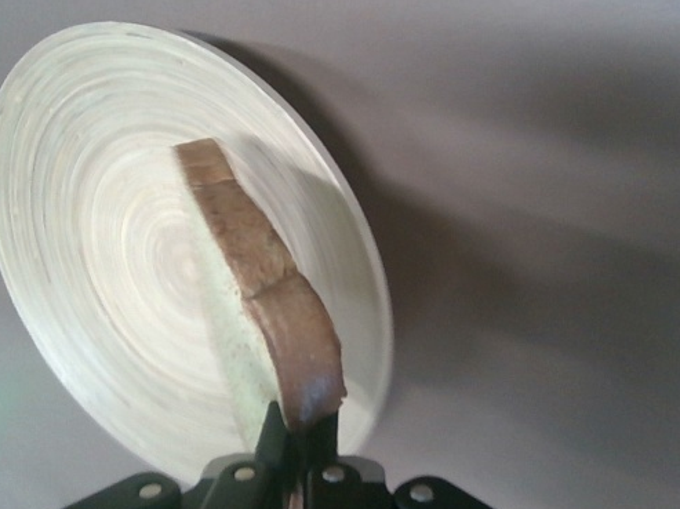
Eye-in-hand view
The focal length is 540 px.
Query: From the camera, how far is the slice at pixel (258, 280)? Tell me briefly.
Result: Close to 151 mm.
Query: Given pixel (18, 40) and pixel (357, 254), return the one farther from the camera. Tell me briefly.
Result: pixel (18, 40)
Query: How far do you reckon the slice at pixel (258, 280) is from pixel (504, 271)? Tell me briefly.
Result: Somewhere around 149 mm.
